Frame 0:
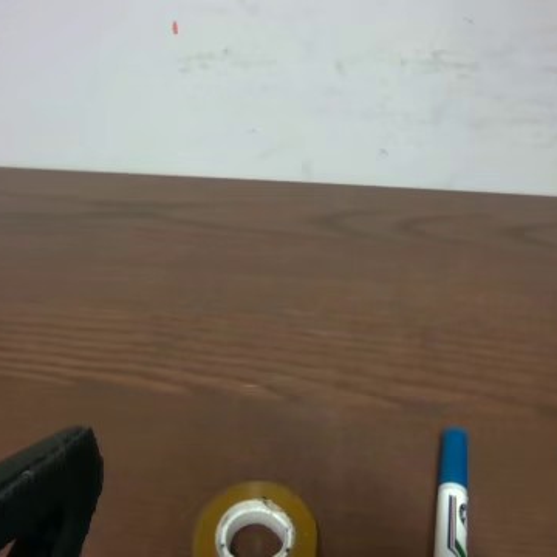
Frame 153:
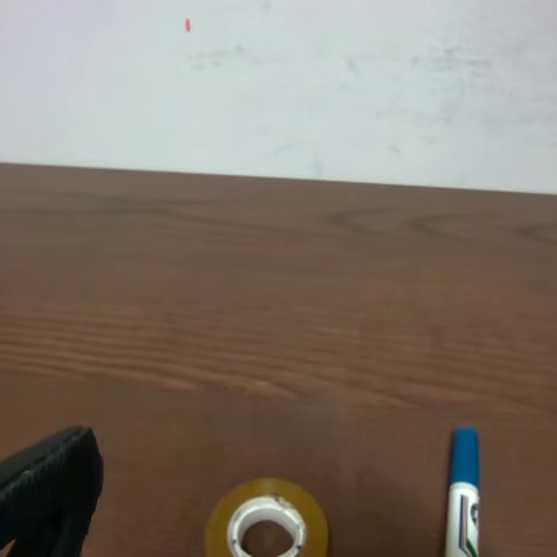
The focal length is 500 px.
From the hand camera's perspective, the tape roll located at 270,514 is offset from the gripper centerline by 5.2 in down.
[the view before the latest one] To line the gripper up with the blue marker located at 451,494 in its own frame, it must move 5.2 in down.
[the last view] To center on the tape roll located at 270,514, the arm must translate left.
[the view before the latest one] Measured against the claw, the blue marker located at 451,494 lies right.
